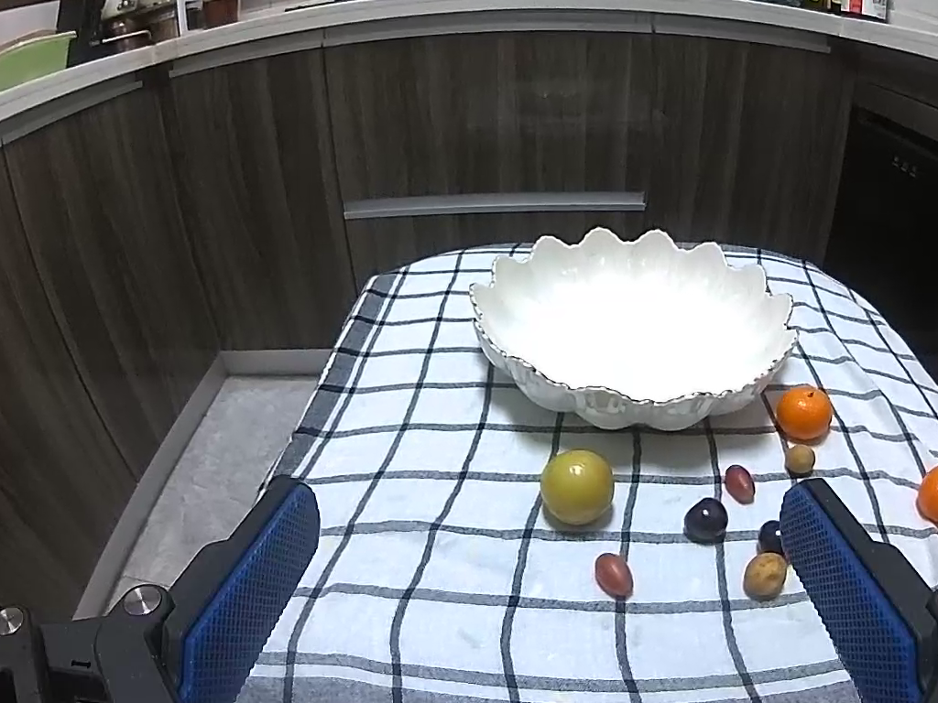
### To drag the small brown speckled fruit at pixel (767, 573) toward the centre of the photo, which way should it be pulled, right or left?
left

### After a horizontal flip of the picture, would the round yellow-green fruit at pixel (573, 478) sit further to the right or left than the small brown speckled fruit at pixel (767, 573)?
right

